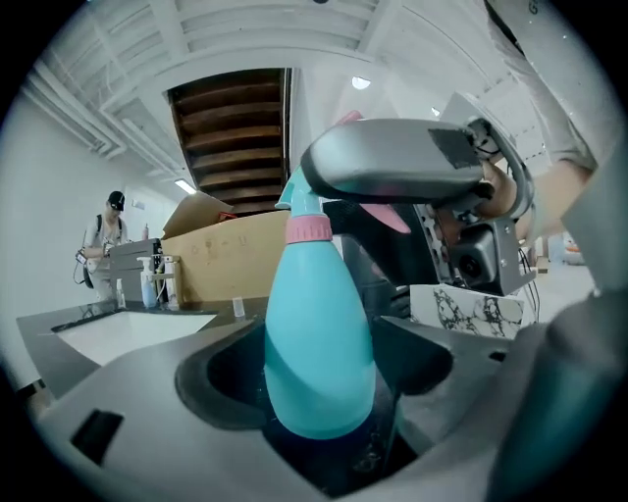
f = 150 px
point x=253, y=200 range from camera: 87.2 in.
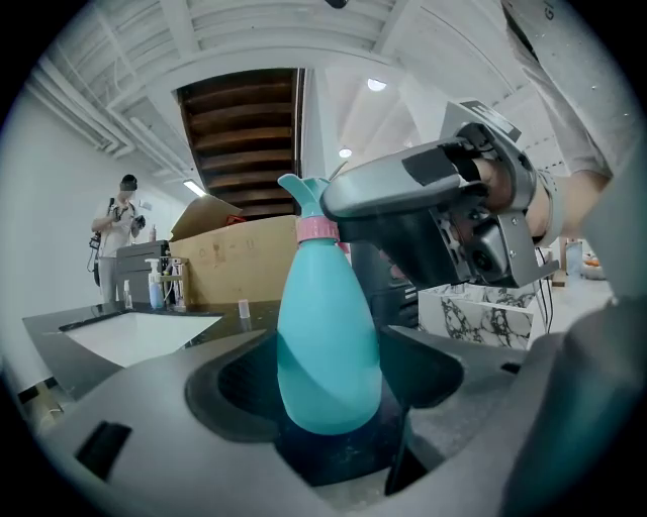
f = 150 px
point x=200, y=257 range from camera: 17.5 in.
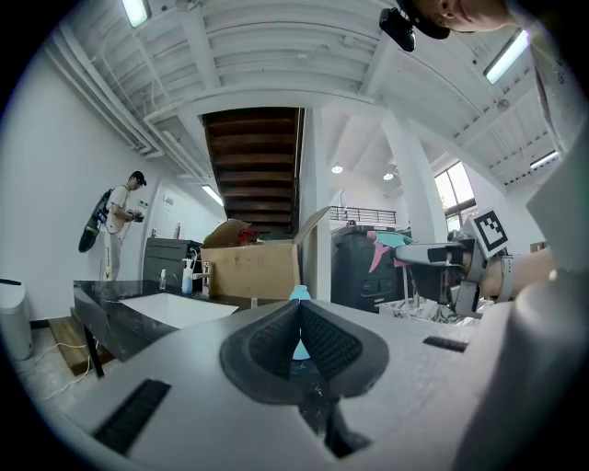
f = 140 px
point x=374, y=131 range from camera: 111.6 in.
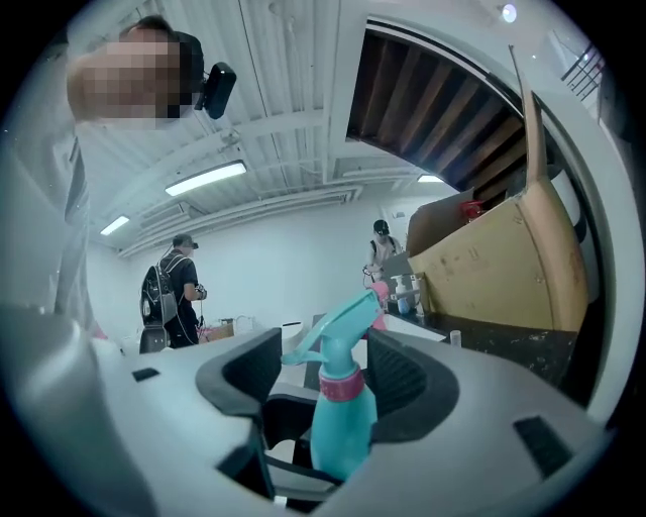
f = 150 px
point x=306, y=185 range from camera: 107.3 in.
